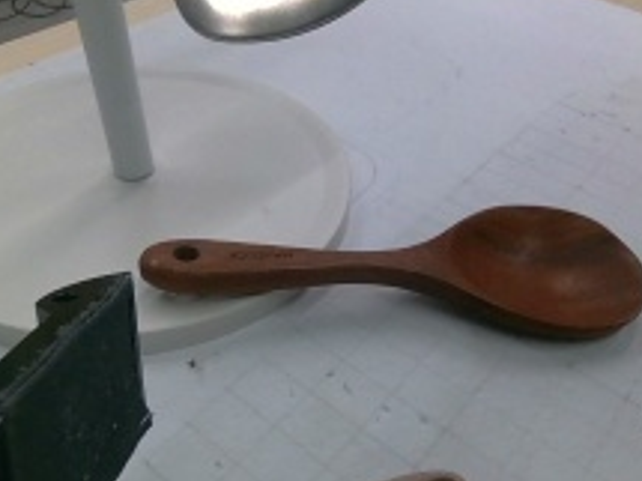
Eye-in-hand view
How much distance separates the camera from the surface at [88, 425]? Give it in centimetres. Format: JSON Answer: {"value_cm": 8.2}
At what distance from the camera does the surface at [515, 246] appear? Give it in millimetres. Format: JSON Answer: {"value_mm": 289}
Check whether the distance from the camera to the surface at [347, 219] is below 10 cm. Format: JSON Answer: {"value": false}
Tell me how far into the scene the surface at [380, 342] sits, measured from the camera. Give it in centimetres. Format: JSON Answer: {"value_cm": 25.9}
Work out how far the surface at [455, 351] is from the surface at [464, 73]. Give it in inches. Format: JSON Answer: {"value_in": 9.5}
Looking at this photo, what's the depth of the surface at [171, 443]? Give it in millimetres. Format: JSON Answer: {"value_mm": 219}
